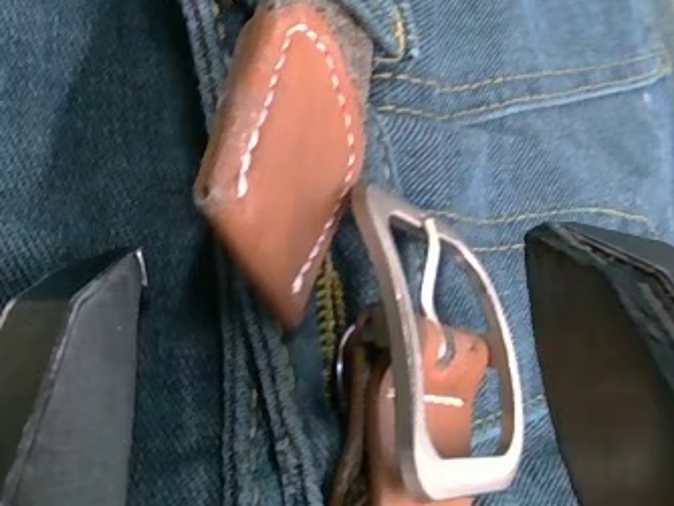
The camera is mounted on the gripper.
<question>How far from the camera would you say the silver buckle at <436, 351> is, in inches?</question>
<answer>Somewhere near 4.3in.</answer>
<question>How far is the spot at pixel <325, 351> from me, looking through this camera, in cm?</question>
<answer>Close to 11.4cm.</answer>
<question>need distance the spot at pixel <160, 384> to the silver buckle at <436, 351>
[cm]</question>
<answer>It comes to 3.7cm.</answer>
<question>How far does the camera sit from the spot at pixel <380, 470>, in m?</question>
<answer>Estimated at 0.103m.</answer>
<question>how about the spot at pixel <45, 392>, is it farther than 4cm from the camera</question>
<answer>Yes</answer>
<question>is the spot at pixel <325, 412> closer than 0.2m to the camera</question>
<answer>Yes</answer>
